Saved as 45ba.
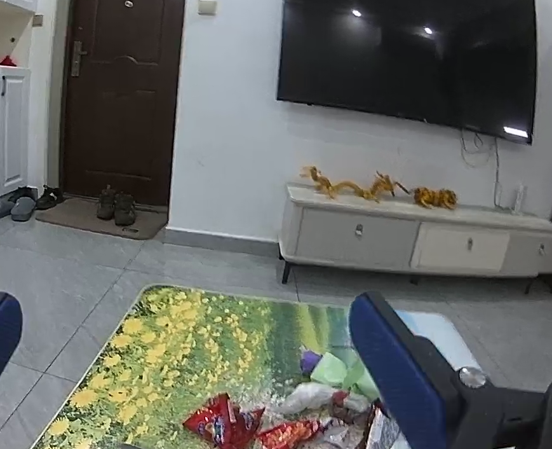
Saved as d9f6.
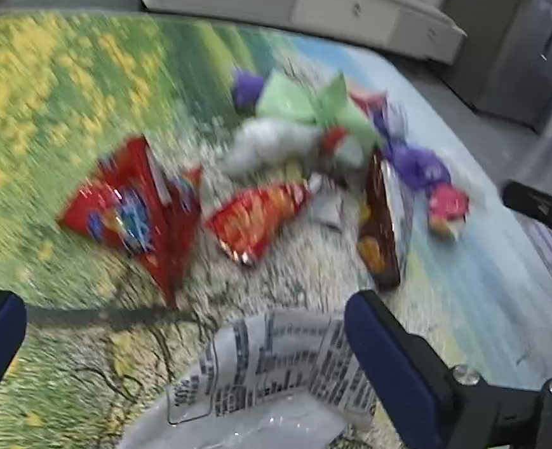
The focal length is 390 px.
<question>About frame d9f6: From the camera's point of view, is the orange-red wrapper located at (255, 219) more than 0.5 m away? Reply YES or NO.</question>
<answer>NO.</answer>
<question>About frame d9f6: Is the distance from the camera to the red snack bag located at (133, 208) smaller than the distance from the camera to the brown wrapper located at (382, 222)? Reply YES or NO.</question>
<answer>YES.</answer>
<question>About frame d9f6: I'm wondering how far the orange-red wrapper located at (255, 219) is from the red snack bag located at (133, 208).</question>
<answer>The 3D distance between the red snack bag located at (133, 208) and the orange-red wrapper located at (255, 219) comes to 0.07 m.</answer>
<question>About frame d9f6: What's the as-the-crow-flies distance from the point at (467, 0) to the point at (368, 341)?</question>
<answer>Measured in 3D, the distance from the point at (467, 0) to the point at (368, 341) is 2.57 m.</answer>
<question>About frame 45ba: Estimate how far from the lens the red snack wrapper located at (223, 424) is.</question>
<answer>Measured from the camera, the red snack wrapper located at (223, 424) is 0.38 m away.</answer>
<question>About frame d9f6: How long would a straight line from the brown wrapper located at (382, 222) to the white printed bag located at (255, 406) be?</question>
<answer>The Euclidean distance from the brown wrapper located at (382, 222) to the white printed bag located at (255, 406) measures 0.15 m.</answer>
